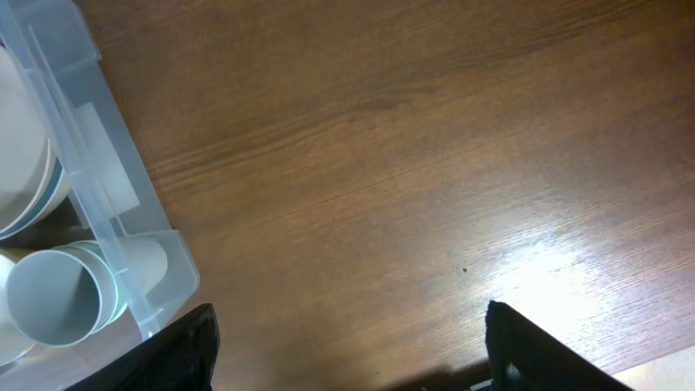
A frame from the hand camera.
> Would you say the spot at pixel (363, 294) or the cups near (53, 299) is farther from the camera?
spot at pixel (363, 294)
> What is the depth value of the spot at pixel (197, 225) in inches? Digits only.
15.6
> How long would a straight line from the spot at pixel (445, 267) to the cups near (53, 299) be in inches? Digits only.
14.7
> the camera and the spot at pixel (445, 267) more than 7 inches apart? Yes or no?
yes
